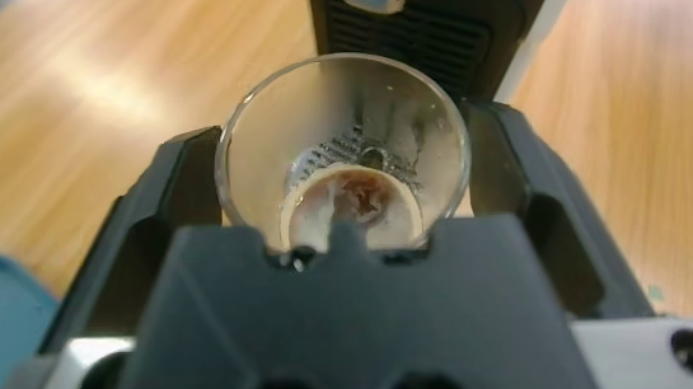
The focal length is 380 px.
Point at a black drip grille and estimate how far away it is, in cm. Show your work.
Location: (444, 46)
Edges: (327, 27), (478, 63)
Apparent size = √((478 - 327)² + (63 - 27)²) = 155 px
Physical size ≈ 6.5 cm
Distance = focal length × physical size / apparent size = 380 × 6.5 / 155 = 15.9 cm
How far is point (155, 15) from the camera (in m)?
0.316
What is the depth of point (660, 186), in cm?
22.0
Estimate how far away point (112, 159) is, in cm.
24.5
